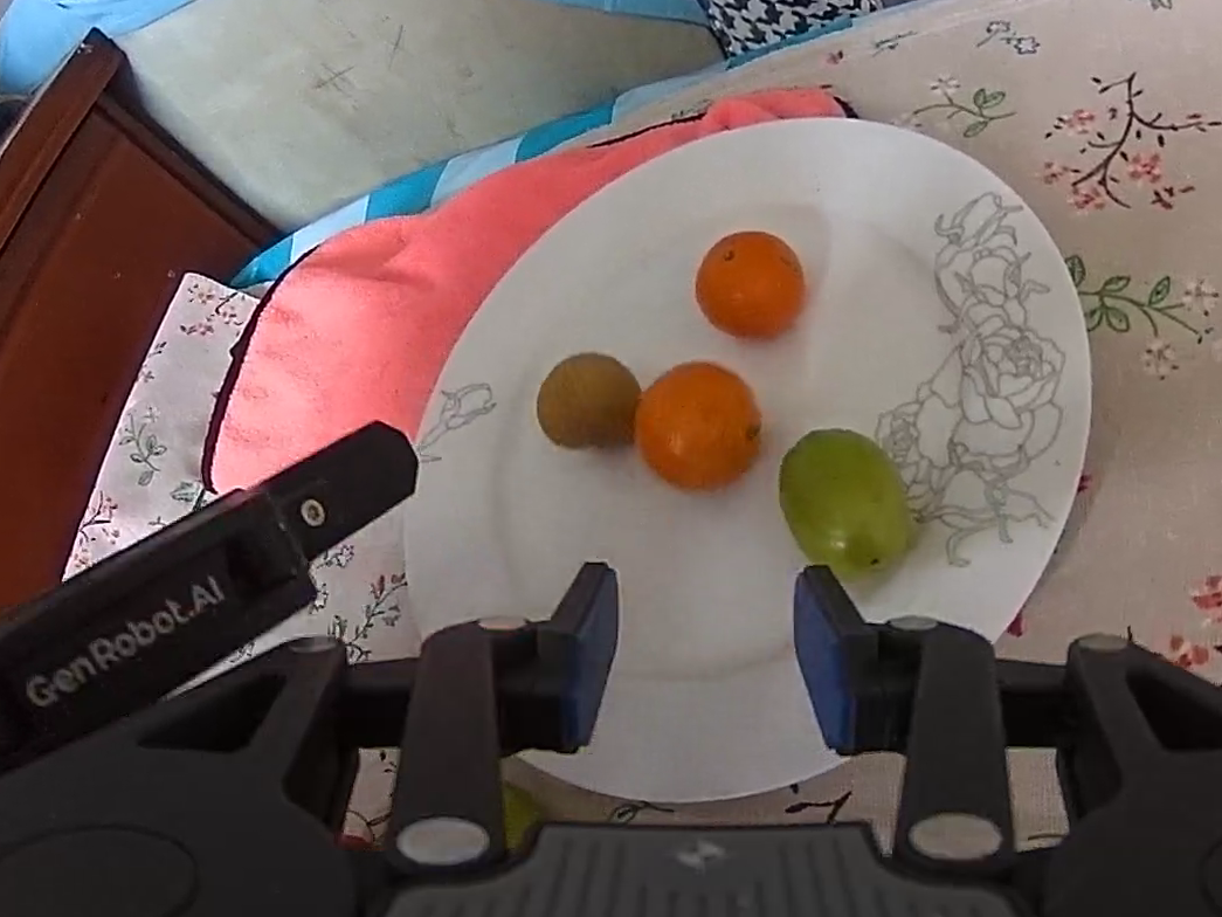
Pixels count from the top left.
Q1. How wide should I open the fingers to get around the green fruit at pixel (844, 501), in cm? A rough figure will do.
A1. Around 3 centimetres across.

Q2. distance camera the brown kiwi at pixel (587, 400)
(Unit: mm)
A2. 246 millimetres, roughly.

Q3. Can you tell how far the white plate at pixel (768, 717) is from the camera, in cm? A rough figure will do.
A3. I'd estimate 19 centimetres.

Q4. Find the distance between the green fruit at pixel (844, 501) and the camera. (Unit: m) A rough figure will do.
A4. Maybe 0.18 metres.

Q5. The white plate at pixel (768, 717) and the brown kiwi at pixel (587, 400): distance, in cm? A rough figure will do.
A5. Roughly 10 centimetres.

